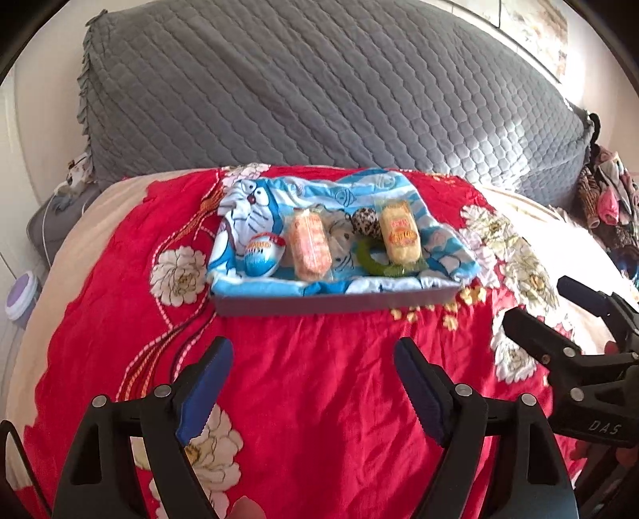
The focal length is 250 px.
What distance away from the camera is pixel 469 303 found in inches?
11.14

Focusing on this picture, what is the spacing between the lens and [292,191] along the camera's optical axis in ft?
1.287

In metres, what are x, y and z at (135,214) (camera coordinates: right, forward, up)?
(-0.340, 0.366, 0.111)

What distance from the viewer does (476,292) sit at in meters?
0.289

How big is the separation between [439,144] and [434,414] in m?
0.735

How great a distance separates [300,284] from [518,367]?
292mm

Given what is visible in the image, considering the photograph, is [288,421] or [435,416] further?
[288,421]

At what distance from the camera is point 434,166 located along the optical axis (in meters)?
0.618

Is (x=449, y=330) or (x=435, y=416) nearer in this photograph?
(x=435, y=416)

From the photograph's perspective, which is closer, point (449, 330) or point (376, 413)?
point (376, 413)

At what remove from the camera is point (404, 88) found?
47.3 cm

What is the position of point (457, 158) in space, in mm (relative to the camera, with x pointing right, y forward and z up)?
(432, 605, 351)

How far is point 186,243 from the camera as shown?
1.078 feet

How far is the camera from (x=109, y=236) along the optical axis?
0.336 m

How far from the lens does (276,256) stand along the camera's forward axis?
28.5 cm

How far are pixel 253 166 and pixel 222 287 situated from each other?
36.3cm

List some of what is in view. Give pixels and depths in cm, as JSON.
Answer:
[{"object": "leopard-print ball", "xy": [366, 224], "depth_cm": 33.3}, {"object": "yellow wrapped snack", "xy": [399, 232], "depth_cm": 28.0}, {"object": "red flowered blanket", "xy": [304, 383], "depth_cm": 22.3}, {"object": "blue cartoon cloth", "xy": [256, 208], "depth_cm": 37.4}, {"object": "orange wrapped snack", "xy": [310, 244], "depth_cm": 27.6}, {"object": "shallow grey tray", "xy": [336, 304], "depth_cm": 26.8}]

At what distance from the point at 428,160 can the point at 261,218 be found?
1.739 ft
